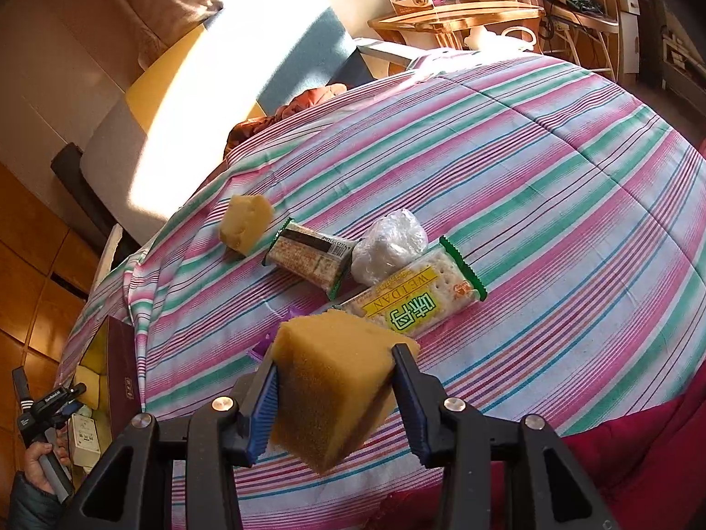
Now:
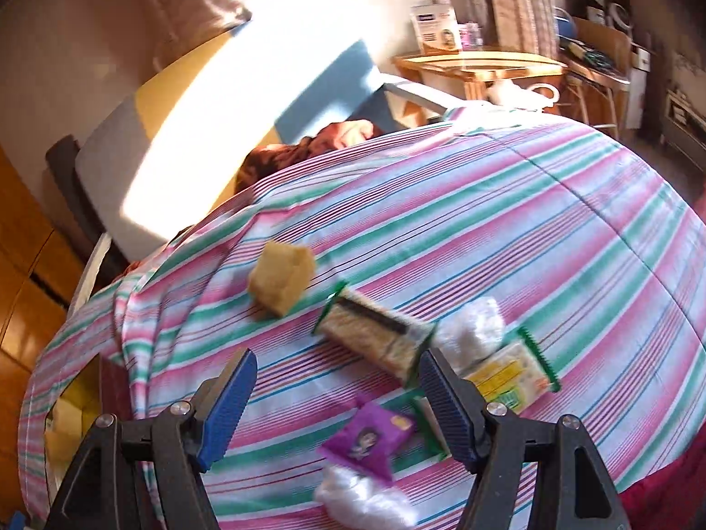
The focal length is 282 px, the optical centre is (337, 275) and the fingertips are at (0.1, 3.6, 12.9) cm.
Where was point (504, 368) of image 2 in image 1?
[418, 273]
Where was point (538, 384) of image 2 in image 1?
[457, 289]
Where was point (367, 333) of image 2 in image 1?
[299, 254]
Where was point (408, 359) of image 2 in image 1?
[331, 272]
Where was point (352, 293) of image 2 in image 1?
[294, 225]
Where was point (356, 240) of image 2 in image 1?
[308, 185]
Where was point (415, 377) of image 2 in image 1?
[336, 289]
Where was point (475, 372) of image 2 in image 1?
[388, 280]
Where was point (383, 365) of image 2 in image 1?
[312, 280]
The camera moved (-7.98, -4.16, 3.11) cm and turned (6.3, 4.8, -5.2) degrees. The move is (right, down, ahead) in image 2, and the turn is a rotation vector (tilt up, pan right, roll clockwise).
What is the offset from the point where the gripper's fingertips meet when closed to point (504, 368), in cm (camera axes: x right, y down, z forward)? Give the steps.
Match in image 1: (418, 273)
Lens distortion: too large to triangulate
Depth ≈ 17.1 cm
Right of the camera ≈ 12.2 cm
Down from the camera ≈ 6.8 cm
From the fingertips = (right, down, depth) - fingertips = (12.2, 6.8, 17.1) - (0.1, 3.6, 12.9) = (12.1, 3.2, 4.2) cm
Between the fingers? no
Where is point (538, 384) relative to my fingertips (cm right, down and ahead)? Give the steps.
Match in image 1: (457, 289)
Lens distortion: too large to triangulate
Depth ≈ 15.3 cm
Right of the camera ≈ 14.4 cm
Down from the camera ≈ 7.8 cm
From the fingertips = (right, down, depth) - fingertips = (14.4, 7.8, 15.3) - (0.1, 3.6, 12.9) = (14.3, 4.2, 2.4) cm
Between the fingers? no
